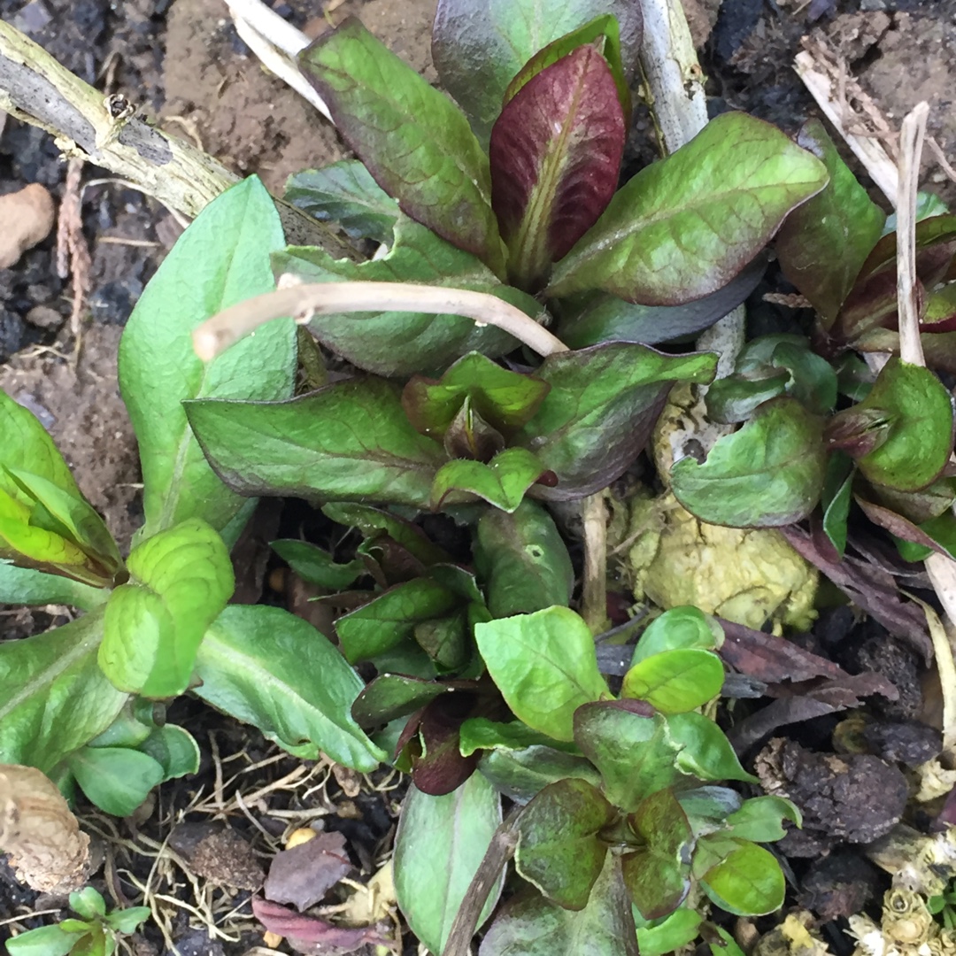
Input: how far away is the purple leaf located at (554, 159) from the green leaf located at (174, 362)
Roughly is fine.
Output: 8 cm
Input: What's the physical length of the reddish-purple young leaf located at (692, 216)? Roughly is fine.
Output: 5 cm
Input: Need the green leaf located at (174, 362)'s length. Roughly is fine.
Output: 6 cm
